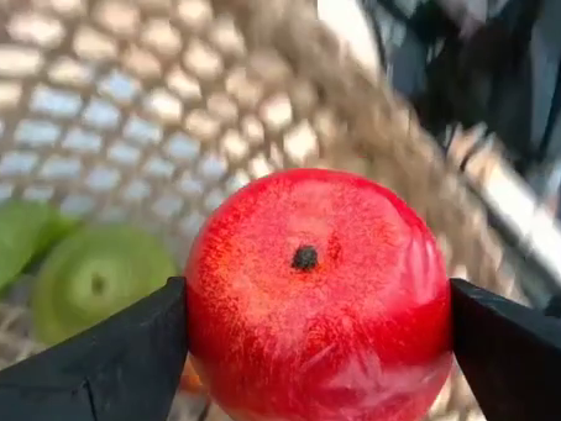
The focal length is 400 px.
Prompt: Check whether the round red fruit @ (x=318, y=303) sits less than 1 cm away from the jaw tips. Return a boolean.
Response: false

